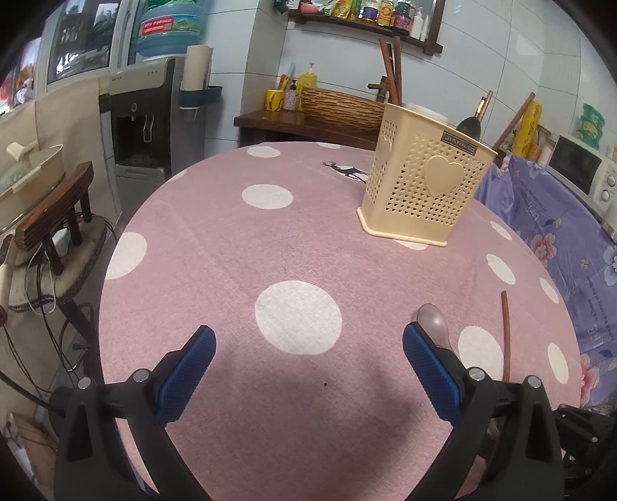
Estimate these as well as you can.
farther item, point (276,95) vs point (461,227) ... point (276,95)
Distance (point (223,258), point (148,89)) (inches) ... 30
point (384,210) distance to camera (inches) ... 10
farther from viewpoint point (240,364) vs point (148,89) ... point (148,89)
